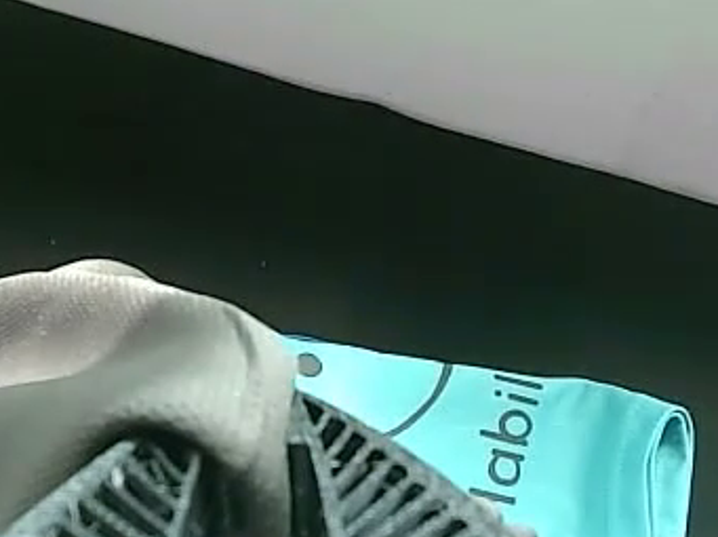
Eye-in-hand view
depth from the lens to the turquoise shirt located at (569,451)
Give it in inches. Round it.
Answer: roughly 15 in
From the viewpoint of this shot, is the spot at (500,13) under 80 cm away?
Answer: yep
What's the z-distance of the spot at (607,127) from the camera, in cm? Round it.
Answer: roughly 50 cm
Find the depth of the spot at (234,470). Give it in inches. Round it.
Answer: roughly 5 in
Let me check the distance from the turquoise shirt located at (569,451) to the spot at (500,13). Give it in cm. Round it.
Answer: roughly 20 cm
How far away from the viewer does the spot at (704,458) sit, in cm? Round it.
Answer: roughly 45 cm
